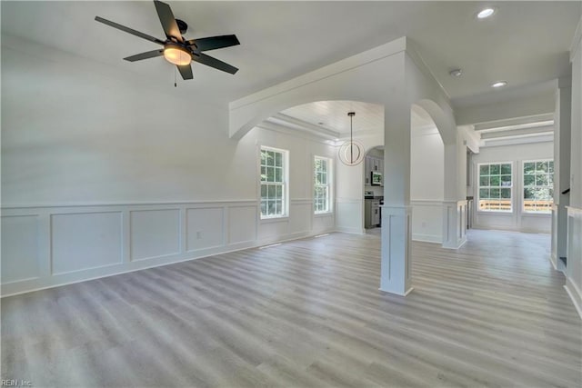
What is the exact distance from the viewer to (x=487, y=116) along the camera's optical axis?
192 inches

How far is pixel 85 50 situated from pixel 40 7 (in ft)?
2.35

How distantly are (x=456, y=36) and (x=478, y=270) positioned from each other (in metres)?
3.11

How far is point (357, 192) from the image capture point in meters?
7.21

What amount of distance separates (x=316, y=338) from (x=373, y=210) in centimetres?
737

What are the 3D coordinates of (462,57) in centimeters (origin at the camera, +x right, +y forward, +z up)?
(208, 310, 165)

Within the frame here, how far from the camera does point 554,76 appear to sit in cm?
364

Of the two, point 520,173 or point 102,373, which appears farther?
point 520,173

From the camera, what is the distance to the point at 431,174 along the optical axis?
600cm

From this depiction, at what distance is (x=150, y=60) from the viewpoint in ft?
10.5

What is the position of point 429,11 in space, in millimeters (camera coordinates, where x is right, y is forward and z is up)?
(1257, 2320, 1657)

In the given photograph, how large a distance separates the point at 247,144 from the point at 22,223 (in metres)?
3.51

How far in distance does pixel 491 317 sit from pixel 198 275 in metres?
3.29

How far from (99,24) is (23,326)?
9.43 feet

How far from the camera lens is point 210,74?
3.54m

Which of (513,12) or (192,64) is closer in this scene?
(513,12)

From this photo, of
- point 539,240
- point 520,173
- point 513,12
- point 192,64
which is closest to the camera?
point 513,12

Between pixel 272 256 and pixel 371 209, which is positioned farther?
pixel 371 209

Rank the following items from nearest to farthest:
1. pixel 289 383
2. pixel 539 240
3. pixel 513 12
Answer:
pixel 289 383
pixel 513 12
pixel 539 240

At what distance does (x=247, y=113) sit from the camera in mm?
4492

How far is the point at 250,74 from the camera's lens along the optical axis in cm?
361

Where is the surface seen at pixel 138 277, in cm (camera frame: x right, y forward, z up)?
(-204, 342, -112)

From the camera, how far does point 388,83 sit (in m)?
2.84
